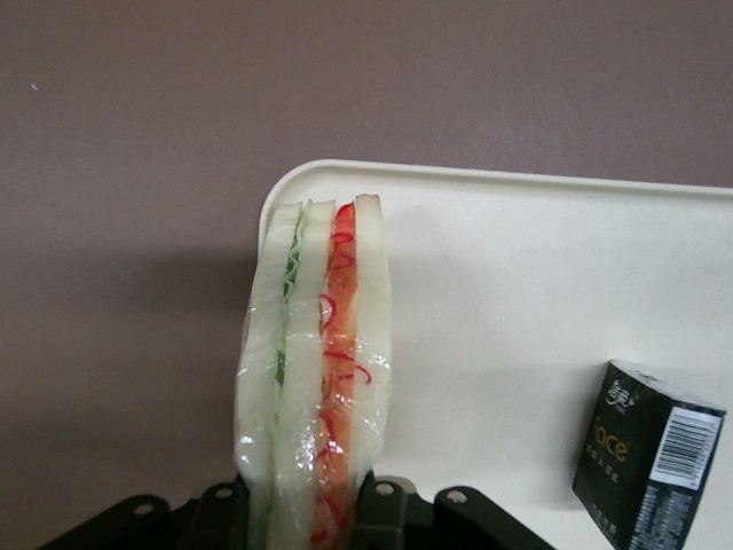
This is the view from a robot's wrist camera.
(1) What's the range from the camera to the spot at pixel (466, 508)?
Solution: 10.6 cm
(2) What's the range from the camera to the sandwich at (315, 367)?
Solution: 12.4 cm
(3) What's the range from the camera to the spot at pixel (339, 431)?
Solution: 11.9 cm
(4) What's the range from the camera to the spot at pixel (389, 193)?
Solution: 22.6 cm
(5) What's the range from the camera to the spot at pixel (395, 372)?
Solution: 23.4 cm
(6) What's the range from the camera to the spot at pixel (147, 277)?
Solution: 23.6 cm
